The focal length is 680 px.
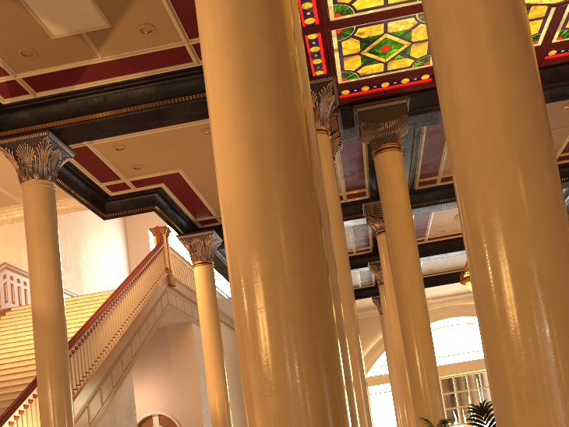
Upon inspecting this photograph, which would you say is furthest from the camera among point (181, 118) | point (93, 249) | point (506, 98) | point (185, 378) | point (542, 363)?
point (93, 249)

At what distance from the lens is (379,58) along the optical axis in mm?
8050

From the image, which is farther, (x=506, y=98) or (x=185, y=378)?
(x=185, y=378)

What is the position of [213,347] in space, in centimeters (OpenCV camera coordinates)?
(-118, 225, 1135)

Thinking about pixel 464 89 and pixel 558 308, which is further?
pixel 464 89

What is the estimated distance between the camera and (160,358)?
1817 centimetres

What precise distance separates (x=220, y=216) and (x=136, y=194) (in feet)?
6.24

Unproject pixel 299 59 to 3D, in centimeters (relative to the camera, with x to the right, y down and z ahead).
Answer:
(7, -73, 348)

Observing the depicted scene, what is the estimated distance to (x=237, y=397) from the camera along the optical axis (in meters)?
22.2

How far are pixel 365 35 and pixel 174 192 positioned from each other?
4.48 m

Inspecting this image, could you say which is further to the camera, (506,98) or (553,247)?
(506,98)

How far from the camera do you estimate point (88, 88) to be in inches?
309

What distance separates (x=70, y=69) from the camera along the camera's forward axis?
7.52 metres

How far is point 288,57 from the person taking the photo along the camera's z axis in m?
2.54

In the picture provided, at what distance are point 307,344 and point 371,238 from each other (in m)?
12.7

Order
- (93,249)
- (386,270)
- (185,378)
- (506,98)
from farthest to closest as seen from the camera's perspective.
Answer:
(93,249) → (185,378) → (386,270) → (506,98)

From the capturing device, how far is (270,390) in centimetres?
211

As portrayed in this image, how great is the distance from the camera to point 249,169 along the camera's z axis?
2.35 meters

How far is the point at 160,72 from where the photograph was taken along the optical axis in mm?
7725

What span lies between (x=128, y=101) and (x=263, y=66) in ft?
18.7

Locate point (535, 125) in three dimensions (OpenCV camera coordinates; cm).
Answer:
(82, -29, 227)

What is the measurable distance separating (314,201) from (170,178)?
8252 millimetres

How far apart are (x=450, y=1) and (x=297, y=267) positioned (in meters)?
1.05
